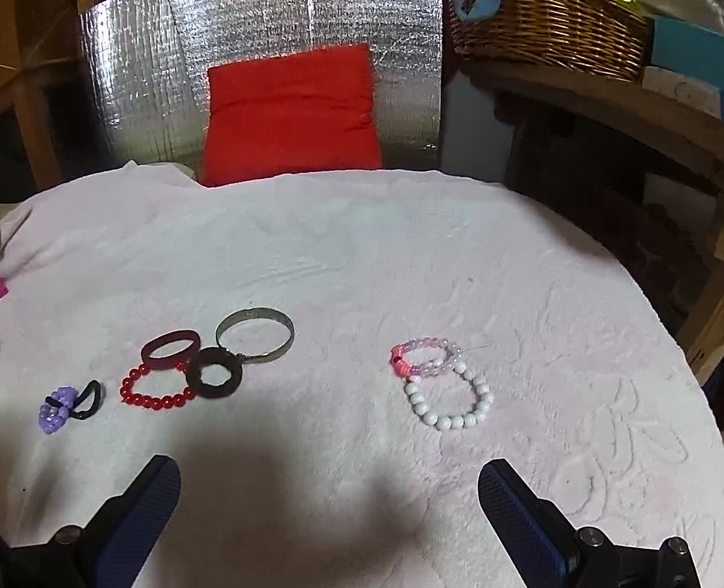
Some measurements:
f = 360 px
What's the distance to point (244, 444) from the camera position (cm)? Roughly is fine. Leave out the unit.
21
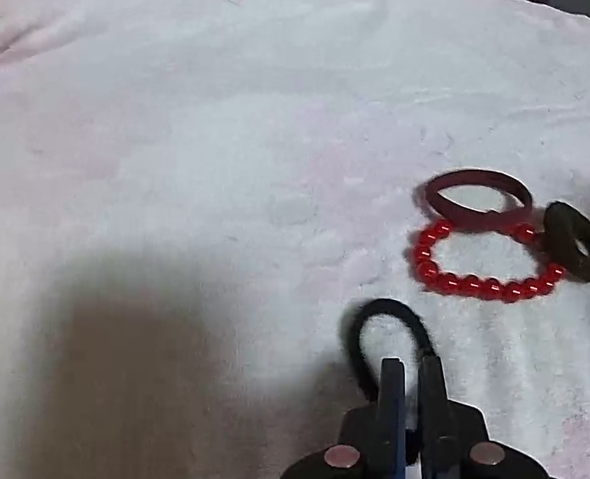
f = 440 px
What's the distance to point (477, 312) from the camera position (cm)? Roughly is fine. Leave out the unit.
16
